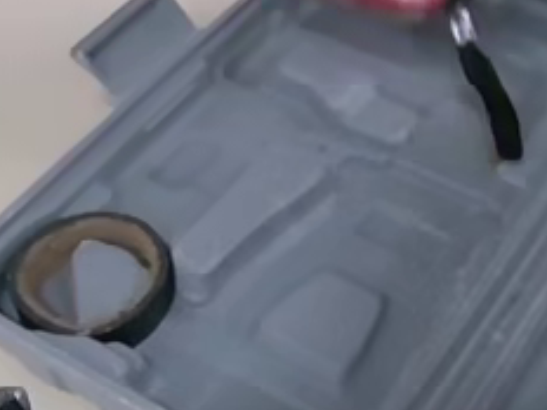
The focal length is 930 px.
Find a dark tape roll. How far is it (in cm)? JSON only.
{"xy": [55, 241], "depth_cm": 25.4}
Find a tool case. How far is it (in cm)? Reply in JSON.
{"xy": [420, 307], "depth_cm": 24.5}
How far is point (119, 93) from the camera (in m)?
0.28
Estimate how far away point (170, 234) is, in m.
0.26
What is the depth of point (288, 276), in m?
0.25
